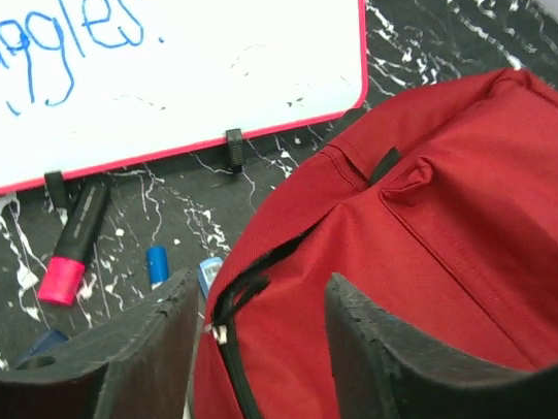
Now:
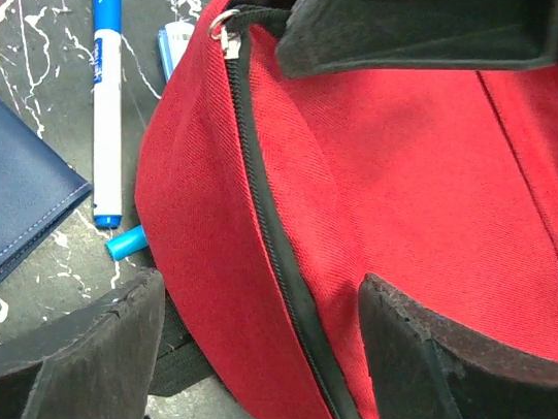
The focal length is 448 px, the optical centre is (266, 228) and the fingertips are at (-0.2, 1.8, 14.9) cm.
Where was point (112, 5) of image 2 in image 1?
[161, 263]
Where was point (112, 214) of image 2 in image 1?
out of view
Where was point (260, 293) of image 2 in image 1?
out of view
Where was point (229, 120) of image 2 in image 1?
[227, 385]
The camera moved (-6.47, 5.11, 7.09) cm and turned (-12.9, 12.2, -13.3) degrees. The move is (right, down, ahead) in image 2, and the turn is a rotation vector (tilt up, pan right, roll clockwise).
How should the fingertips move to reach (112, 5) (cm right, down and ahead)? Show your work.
Same point in image 1: (161, 263)
Lens distortion: small
Corrected for the turn = (161, 263) rotated by (12.9, -12.2, 13.3) degrees = (58, 121)
Shift in y = 121 - 5 = 116 px
Pixels from centre = 121 - 228 = -107 px
Depth = (focal length × move down - pixels from centre × move ahead) / shift = (448 × 5.11 - (-107) × 7.09) / 116 = (2289.28 - (-758.63)) / 116 = 3047.91 / 116 = 26.3 cm
Right of the camera = (x - centre x) × depth / focal length = (112 - 266) × 26.3 / 448 = -9.0 cm
Down from the camera = (y - centre y) × depth / focal length = (5 - 228) × 26.3 / 448 = -13.1 cm
Offset = (right, down, depth) - fingertips = (-9.0, -13.1, 26.3) - (-0.2, 1.8, 14.9) = (-8.8, -14.9, 11.4) cm
Between the fingers? no
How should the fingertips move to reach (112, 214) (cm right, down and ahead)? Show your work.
Same point in image 1: out of view, so can't triangulate
Depth by eye ≈ 24.4 cm
Right of the camera = (x - centre x) × depth / focal length = (112 - 266) × 24.4 / 448 = -8.4 cm
Down from the camera = (y - centre y) × depth / focal length = (214 - 228) × 24.4 / 448 = -0.8 cm
Offset = (right, down, depth) - fingertips = (-8.4, -0.8, 24.4) - (-0.2, 1.8, 14.9) = (-8.2, -2.6, 9.5) cm
Between the fingers? no
